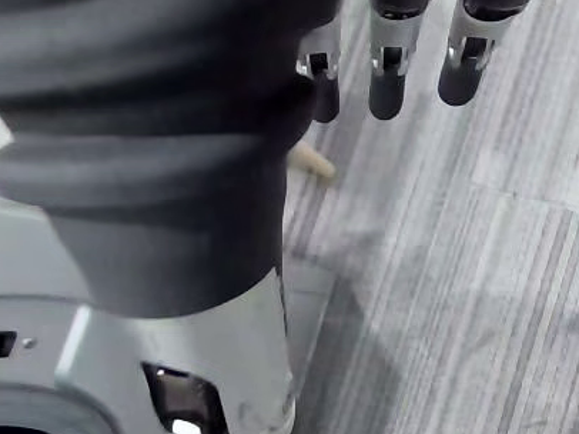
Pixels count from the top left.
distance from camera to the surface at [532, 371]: 49 centimetres.
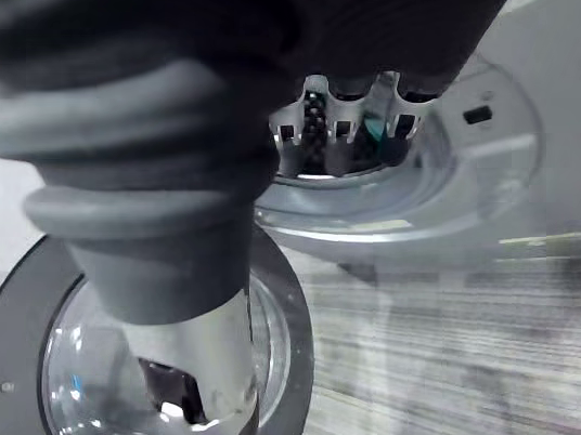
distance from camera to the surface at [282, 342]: 48 centimetres.
